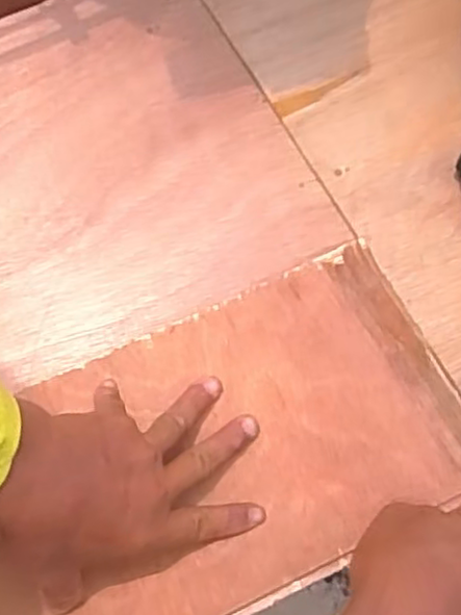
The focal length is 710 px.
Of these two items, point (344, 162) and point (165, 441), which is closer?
point (165, 441)

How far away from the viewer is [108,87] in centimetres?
59.1

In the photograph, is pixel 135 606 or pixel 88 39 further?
pixel 88 39

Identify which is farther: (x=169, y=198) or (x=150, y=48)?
(x=150, y=48)

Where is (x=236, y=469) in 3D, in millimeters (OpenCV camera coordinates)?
(4, 105, 452)

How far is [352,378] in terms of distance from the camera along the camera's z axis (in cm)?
47.8

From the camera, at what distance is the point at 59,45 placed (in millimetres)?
603

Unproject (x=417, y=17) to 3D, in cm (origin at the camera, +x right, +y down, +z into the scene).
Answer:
(15.2, -23.3, 62.0)

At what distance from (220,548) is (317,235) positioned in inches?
9.29

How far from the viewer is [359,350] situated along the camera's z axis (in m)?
0.49

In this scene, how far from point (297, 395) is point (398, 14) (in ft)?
1.12

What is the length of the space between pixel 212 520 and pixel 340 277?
195mm

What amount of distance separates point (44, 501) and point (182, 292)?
0.21m

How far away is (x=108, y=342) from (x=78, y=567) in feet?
0.54

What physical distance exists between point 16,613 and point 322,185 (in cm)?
36.8

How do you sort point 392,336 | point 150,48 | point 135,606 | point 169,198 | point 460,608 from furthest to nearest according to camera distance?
point 150,48 > point 169,198 > point 392,336 > point 135,606 > point 460,608

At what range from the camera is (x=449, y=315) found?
1.667 ft

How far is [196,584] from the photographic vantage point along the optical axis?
1.381 feet

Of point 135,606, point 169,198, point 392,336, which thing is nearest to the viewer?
point 135,606

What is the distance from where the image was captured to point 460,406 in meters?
0.47

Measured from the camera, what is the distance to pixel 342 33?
614 mm

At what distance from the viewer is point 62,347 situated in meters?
0.49

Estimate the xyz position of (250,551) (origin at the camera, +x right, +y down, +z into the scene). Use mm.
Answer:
(12, 152, 431)
